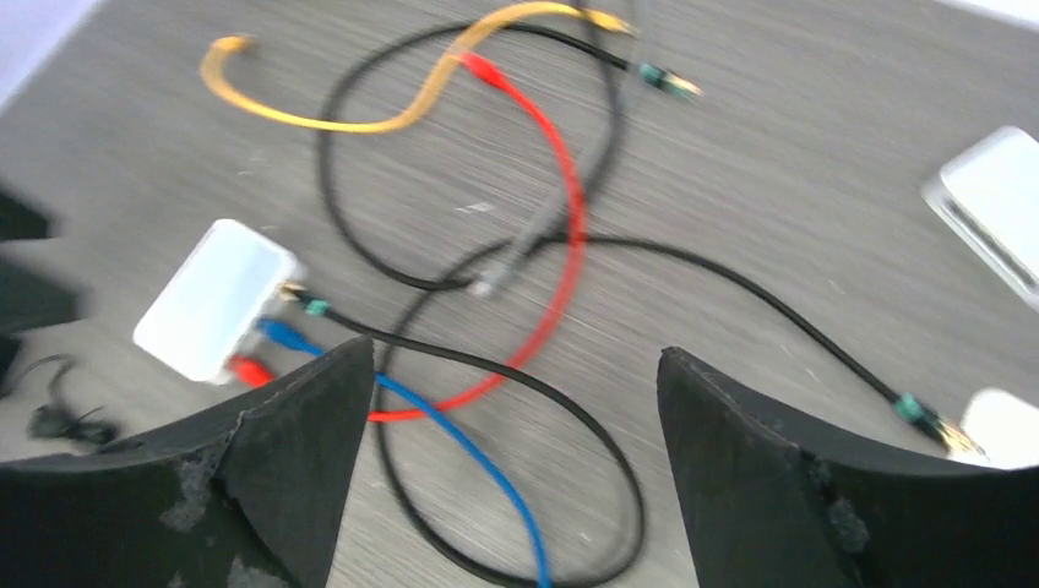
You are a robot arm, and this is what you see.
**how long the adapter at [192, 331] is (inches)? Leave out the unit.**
4.2

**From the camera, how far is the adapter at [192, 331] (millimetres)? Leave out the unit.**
358

